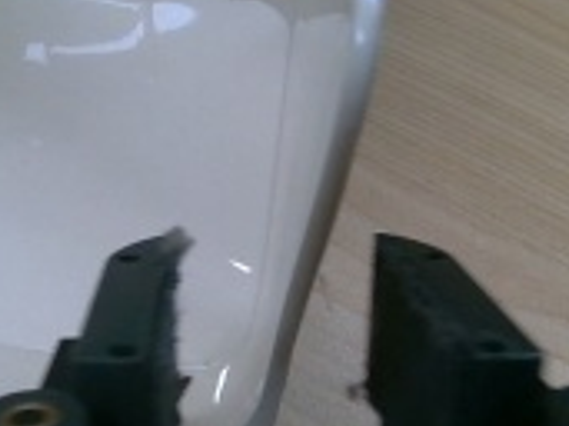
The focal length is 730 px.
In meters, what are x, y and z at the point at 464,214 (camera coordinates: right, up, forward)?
(0.046, -0.001, 0.191)

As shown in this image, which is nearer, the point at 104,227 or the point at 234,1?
the point at 104,227

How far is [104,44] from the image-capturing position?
0.696 feet

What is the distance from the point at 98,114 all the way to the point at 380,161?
0.078m

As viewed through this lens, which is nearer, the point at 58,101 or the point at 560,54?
the point at 58,101

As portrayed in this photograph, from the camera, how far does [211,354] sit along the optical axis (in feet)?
0.531

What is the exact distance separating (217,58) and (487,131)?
0.079 meters

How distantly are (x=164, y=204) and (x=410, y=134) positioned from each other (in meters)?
0.071

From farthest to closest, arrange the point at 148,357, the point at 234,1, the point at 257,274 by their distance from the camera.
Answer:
the point at 234,1 → the point at 257,274 → the point at 148,357

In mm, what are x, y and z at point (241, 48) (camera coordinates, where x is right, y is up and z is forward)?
(-13, 49, 216)

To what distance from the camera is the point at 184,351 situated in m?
0.162

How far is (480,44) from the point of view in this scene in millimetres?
229

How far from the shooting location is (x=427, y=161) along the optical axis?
20.0 centimetres

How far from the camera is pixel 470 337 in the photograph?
76mm

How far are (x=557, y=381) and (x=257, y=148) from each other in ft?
0.304

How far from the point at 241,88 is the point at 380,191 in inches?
1.97

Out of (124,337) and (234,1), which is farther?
(234,1)

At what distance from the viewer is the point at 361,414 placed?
15.9 cm

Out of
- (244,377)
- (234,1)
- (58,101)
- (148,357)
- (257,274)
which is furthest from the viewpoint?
(234,1)

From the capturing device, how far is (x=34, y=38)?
0.211 m

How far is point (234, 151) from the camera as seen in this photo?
19.5 centimetres

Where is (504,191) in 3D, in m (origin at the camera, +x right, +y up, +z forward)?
(0.057, 0.005, 0.197)
